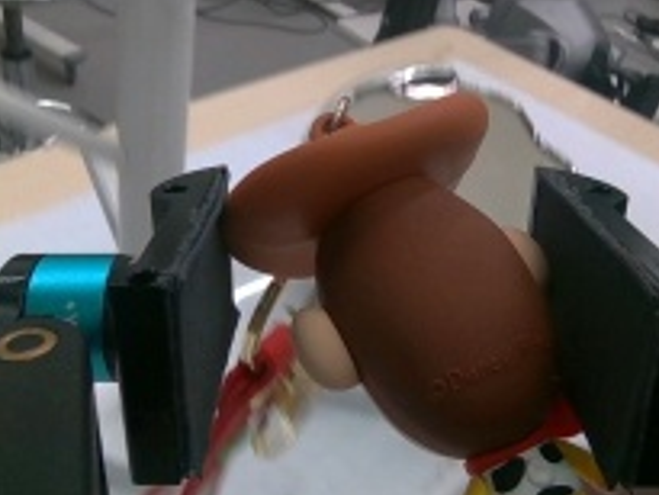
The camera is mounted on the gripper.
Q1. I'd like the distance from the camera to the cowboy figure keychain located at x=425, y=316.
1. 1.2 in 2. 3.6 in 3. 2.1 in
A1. 2

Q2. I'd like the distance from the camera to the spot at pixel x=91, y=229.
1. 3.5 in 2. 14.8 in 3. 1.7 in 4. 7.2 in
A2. 2

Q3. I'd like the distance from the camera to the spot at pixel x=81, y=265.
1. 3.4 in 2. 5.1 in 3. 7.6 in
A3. 1

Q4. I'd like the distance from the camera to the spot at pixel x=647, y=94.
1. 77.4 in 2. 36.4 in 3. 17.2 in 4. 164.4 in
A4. 1

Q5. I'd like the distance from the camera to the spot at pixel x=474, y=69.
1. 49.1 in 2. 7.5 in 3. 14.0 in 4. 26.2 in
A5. 4

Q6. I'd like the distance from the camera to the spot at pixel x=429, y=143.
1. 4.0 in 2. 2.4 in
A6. 1

